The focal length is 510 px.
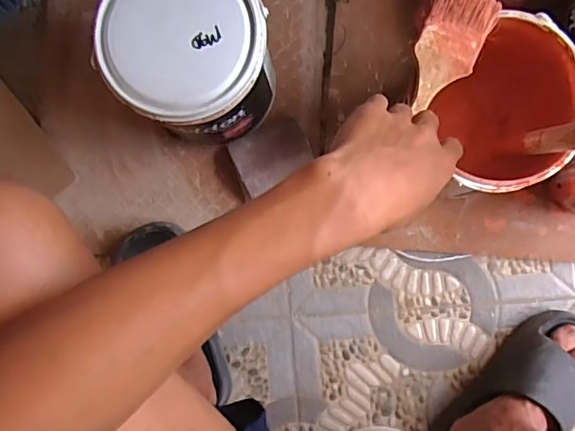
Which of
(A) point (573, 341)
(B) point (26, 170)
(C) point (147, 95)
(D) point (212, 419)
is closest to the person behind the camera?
(D) point (212, 419)

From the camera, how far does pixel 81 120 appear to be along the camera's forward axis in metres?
0.723

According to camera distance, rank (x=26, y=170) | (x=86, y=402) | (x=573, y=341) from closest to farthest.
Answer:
1. (x=86, y=402)
2. (x=573, y=341)
3. (x=26, y=170)

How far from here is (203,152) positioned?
0.714 m

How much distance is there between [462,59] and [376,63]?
21.4cm

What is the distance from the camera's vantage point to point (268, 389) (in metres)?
0.709

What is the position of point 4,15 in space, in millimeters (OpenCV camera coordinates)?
(-395, -279, 713)

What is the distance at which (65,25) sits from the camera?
72.0cm

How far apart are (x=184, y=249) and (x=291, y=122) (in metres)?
0.463

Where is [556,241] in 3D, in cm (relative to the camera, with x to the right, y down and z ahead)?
(36.7, 3.6, 68.6)

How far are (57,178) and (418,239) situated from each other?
512 millimetres

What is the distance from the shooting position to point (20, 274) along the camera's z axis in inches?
10.84

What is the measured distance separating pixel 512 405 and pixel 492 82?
0.400 metres

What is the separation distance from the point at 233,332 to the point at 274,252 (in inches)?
18.49

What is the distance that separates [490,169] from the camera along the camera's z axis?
658mm

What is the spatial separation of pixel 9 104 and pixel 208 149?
0.959ft

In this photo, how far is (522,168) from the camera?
63.1 cm

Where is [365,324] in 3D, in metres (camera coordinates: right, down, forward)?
(0.109, 0.152, 0.704)

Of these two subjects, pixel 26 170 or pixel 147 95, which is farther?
pixel 26 170

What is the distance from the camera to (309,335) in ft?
2.318

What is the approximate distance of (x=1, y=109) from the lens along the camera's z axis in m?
0.731

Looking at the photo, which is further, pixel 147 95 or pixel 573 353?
pixel 573 353

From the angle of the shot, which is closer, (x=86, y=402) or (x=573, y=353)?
(x=86, y=402)
